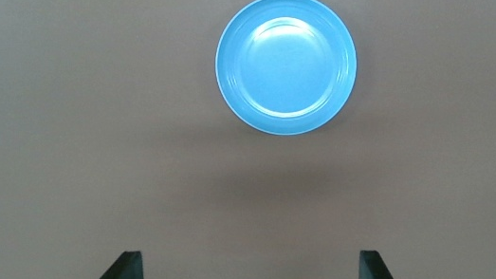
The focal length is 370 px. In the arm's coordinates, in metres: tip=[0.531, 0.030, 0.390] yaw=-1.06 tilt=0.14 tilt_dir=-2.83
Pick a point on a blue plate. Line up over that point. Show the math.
Blue plate: pixel (285, 59)
Going straight down, the gripper lands at: (275, 102)
Gap right in the picture ≈ 0.015 m
Gap up in the picture ≈ 0.062 m
Picture right, in the arm's axes = (cos(yaw), sin(yaw)) = (cos(-1.06), sin(-1.06)) = (0.489, -0.872)
Picture up, in the arm's axes = (-sin(yaw), cos(yaw)) = (0.872, 0.489)
Move = gap right × picture right + gap up × picture up = 0.015 × (0.489, -0.872) + 0.062 × (0.872, 0.489) = (0.061, 0.017) m
Goal = tip + move = (0.531, 0.030) + (0.061, 0.017) = (0.592, 0.047) m
Length of the move = √(0.061² + 0.017²) = 0.063 m
Lined up before moving (within 0.02 m)? 0.063 ≥ 0.02, so no
